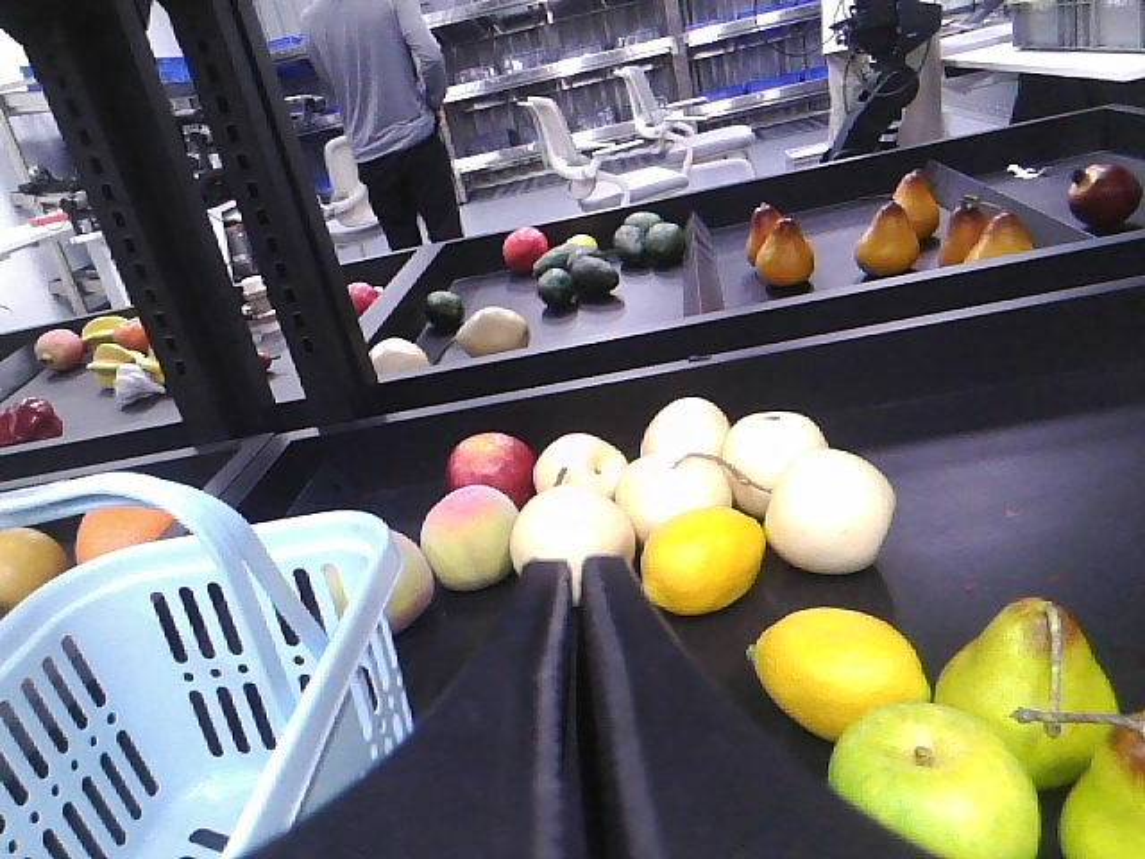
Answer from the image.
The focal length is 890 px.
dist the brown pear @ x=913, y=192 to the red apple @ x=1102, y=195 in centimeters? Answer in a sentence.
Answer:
The Euclidean distance from the brown pear @ x=913, y=192 to the red apple @ x=1102, y=195 measures 21.9 cm.
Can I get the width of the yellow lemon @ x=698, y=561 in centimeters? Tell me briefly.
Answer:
For the yellow lemon @ x=698, y=561, the width is 7.5 cm.
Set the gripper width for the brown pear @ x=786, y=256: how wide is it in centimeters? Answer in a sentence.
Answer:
The width across the brown pear @ x=786, y=256 works out to 7.5 cm.
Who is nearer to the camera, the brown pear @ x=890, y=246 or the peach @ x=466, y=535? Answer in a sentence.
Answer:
Measured from the camera, the closer of the brown pear @ x=890, y=246 and the peach @ x=466, y=535 is the peach.
